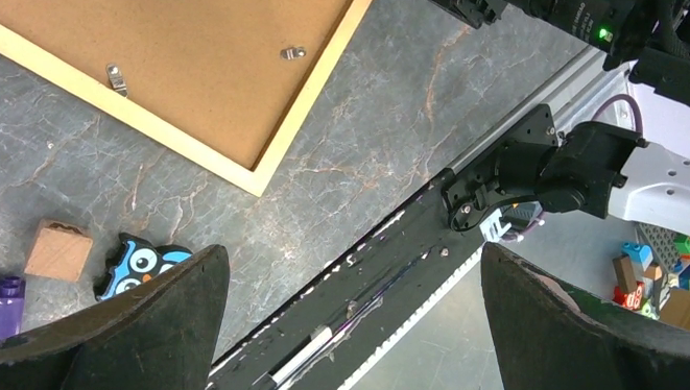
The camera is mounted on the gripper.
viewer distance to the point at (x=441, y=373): 21 inches
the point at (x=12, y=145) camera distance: 11 inches
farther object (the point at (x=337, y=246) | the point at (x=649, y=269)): the point at (x=649, y=269)
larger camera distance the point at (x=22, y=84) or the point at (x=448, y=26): the point at (x=448, y=26)
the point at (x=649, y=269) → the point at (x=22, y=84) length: 35 inches
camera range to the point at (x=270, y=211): 15 inches
